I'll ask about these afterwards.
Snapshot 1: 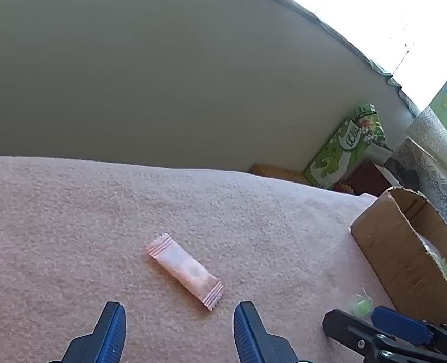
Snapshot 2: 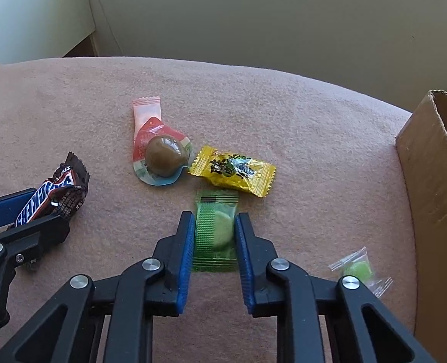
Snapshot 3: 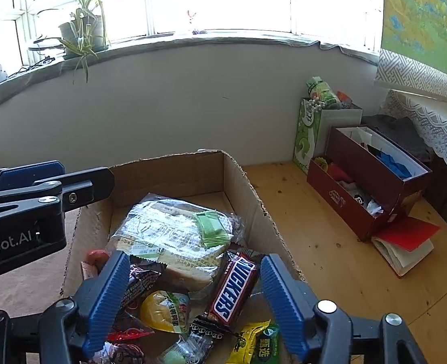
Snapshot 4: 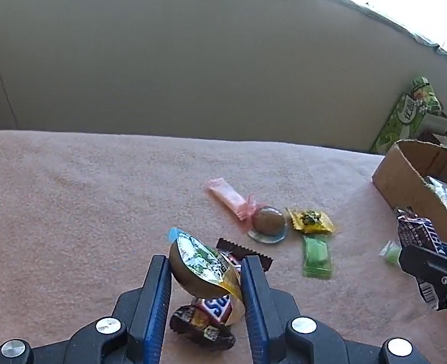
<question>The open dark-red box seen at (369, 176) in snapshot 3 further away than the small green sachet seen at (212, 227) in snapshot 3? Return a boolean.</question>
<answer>true</answer>
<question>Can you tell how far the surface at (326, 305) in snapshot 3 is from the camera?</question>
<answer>7.9cm</answer>
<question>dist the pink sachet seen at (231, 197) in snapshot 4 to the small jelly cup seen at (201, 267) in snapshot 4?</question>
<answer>17.7cm</answer>
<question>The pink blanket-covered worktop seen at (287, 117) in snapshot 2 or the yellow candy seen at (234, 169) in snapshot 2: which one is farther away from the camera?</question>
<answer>the pink blanket-covered worktop</answer>
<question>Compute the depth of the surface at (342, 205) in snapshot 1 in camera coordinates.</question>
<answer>34.8cm</answer>
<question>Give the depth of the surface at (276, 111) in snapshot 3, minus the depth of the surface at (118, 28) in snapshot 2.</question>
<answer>26.9cm</answer>
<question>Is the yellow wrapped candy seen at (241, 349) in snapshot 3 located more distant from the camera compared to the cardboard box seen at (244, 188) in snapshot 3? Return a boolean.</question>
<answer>false</answer>
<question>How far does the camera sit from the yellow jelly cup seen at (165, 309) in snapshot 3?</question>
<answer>16.7cm</answer>
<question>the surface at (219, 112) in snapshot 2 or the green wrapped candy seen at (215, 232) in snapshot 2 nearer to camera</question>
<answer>the green wrapped candy seen at (215, 232) in snapshot 2</answer>
